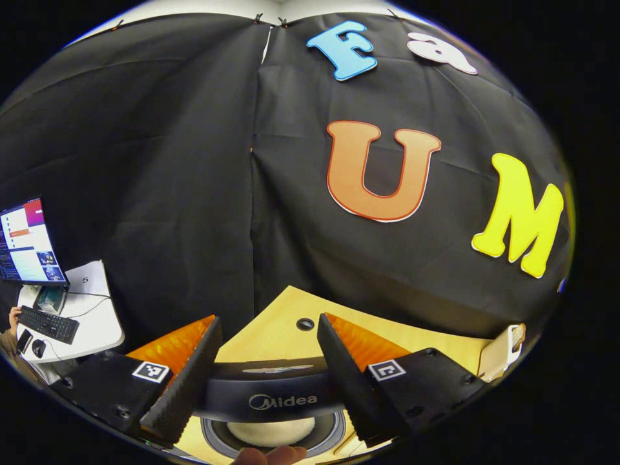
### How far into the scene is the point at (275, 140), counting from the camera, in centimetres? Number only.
60.0

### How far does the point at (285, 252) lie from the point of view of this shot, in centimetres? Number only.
73.7

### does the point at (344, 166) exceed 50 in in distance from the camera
No

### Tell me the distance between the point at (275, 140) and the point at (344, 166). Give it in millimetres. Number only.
252

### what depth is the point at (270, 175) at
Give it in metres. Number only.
0.640

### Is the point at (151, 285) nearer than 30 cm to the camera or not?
No

